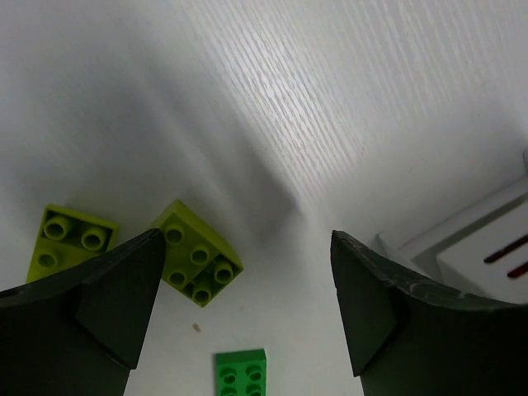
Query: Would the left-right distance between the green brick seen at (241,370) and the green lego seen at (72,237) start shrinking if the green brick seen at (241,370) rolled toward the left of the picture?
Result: yes
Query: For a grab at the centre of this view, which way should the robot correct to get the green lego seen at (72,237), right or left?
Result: left
